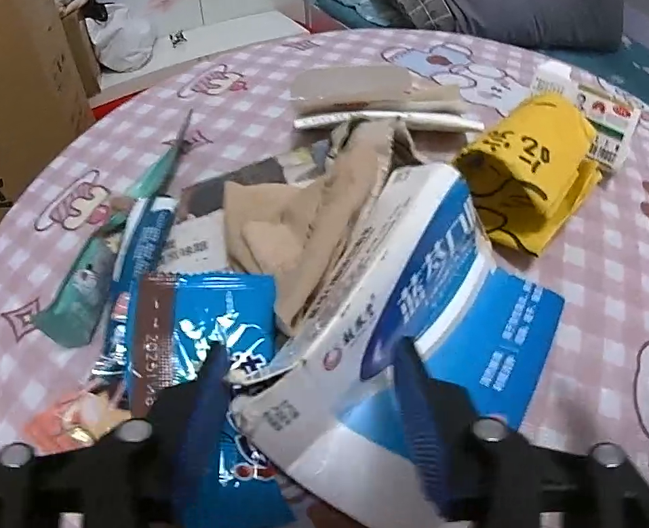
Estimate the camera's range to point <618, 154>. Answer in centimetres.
19.5
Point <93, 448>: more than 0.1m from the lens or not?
Nope.
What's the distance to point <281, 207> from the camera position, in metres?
0.168
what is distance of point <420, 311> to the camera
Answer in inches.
5.6
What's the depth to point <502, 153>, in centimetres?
15.8
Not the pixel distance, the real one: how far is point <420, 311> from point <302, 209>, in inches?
2.3
